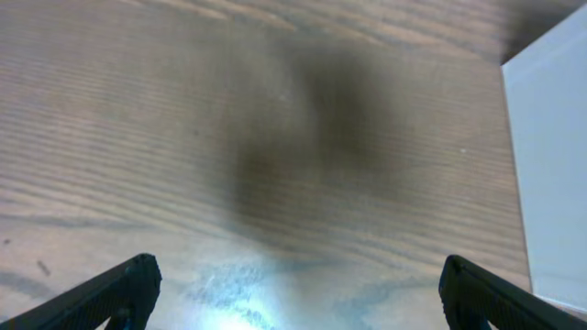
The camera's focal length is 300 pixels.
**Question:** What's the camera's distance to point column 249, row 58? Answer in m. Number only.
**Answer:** 0.250

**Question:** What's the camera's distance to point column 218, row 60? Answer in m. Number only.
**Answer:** 0.249

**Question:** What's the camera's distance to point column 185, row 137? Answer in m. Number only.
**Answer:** 0.236

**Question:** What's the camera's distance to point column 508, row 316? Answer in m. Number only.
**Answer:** 0.064

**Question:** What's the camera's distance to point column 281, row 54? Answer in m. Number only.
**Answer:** 0.251

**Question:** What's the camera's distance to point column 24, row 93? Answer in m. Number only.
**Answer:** 0.241

